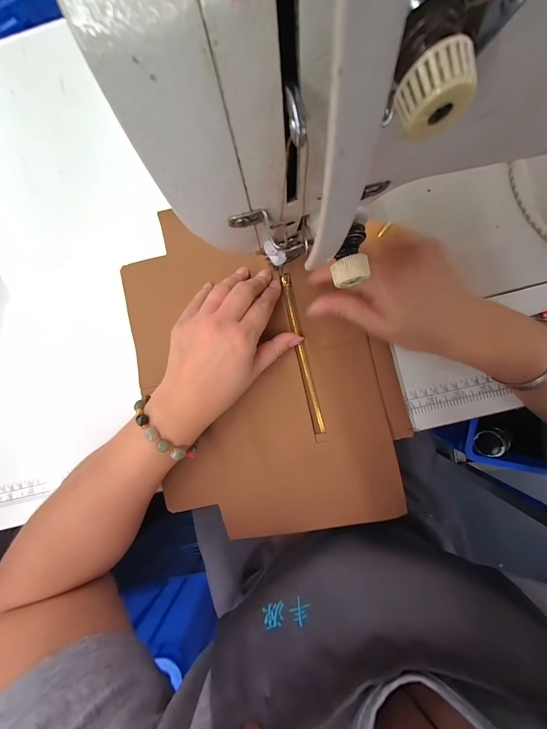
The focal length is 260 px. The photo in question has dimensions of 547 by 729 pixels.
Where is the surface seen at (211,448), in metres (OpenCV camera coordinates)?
(-0.065, 0.089, 0.274)

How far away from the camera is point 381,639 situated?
188 mm

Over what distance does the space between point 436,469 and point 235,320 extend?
0.439 metres

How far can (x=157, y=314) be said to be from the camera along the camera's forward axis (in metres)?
0.278

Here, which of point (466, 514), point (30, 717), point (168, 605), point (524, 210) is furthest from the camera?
point (466, 514)

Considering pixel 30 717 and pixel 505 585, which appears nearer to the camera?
pixel 30 717

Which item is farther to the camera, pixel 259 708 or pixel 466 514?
pixel 466 514

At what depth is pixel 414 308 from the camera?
0.614ft

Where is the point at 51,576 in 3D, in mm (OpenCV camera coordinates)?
(-174, 166, 204)

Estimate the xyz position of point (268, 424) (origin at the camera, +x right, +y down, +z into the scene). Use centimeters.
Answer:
(-0.5, 6.1, 26.3)

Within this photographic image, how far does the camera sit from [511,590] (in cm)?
20.1

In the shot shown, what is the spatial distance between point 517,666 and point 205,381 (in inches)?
10.53

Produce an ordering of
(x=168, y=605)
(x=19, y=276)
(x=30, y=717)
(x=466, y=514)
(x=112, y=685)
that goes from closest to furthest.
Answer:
(x=30, y=717)
(x=112, y=685)
(x=19, y=276)
(x=168, y=605)
(x=466, y=514)

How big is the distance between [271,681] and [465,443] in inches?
26.48

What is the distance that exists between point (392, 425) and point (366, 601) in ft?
0.478

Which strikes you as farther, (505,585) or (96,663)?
(505,585)

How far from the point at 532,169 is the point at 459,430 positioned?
0.590 meters

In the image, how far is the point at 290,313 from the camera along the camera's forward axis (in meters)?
0.270

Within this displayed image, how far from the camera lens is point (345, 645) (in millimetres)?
190

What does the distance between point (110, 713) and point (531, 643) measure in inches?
10.53

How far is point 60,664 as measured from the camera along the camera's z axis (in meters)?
0.174

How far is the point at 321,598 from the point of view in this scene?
21.8 centimetres

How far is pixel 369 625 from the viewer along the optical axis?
19.7cm
